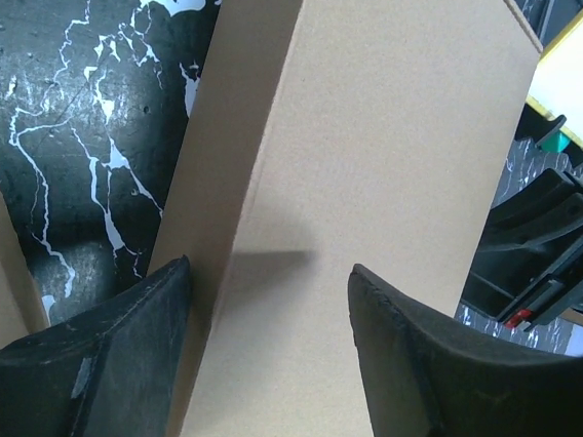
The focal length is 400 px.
[INFO] camera range to pixel (196, 275): 14.5 centimeters
[INFO] which farther pixel (319, 281) or pixel (110, 309): pixel (319, 281)
[INFO] viewer distance to pixel (83, 303): 16.5 centimeters
[INFO] pixel (329, 144) distance from viewpoint: 15.2 centimeters
